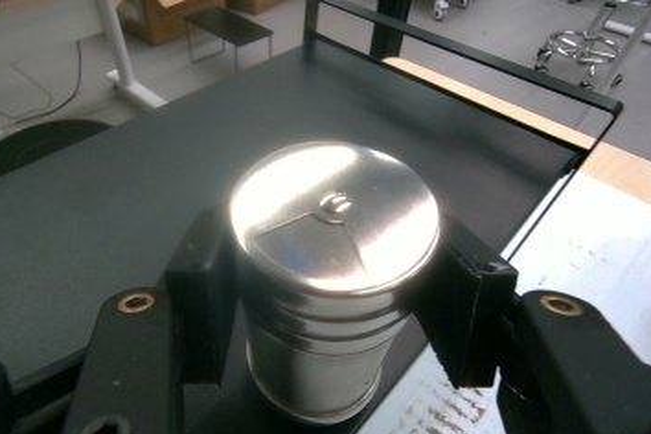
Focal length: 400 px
the depth at the shiny steel canister? A rough figure will do. approximately 64 millimeters
Does the shiny steel canister fit in 17 millimeters of space side to side? no
